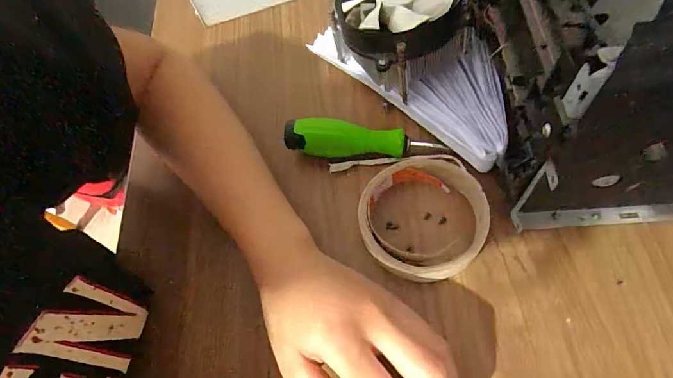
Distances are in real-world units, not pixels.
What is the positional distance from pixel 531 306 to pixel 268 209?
7.39 inches

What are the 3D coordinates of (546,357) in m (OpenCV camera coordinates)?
(0.129, 0.103, 0.233)

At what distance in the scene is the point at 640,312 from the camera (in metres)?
0.237

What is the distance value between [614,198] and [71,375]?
32.8 centimetres

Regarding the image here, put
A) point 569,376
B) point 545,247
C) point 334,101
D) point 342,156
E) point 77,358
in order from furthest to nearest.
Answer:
point 334,101 > point 342,156 > point 545,247 > point 569,376 > point 77,358

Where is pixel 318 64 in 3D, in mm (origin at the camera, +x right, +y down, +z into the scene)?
(-17, -118, 360)

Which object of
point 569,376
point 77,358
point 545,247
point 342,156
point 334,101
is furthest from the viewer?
point 334,101

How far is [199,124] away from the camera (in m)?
0.314

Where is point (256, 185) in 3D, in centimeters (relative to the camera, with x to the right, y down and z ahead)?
(-6.0, -0.3, 28.4)

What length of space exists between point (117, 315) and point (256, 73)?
256mm

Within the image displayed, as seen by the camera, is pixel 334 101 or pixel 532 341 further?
pixel 334 101

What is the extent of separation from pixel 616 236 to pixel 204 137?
0.311 m

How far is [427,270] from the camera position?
246 millimetres

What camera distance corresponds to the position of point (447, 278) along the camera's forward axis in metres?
0.260

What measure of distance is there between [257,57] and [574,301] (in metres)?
0.338

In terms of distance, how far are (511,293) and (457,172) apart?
0.089 m

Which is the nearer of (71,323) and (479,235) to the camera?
(71,323)

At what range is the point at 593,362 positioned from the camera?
0.751 feet

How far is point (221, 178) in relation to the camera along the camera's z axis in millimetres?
289

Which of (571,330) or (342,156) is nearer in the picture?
(571,330)

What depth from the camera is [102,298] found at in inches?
8.55

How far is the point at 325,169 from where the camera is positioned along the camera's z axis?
1.030 ft

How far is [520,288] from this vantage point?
0.828ft
